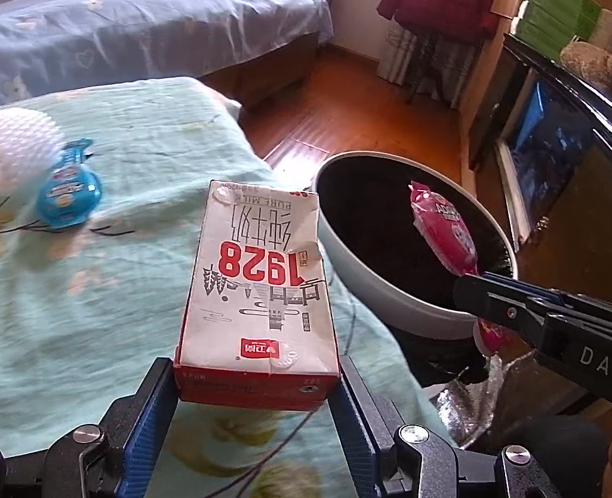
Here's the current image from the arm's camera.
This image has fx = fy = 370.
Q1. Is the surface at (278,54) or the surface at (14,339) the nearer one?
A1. The surface at (14,339).

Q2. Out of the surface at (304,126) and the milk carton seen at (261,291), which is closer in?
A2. The milk carton seen at (261,291).

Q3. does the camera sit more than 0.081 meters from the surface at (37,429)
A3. Yes.

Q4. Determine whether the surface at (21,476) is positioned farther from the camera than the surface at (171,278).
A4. No.

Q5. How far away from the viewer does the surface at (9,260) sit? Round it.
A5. 0.16 meters.

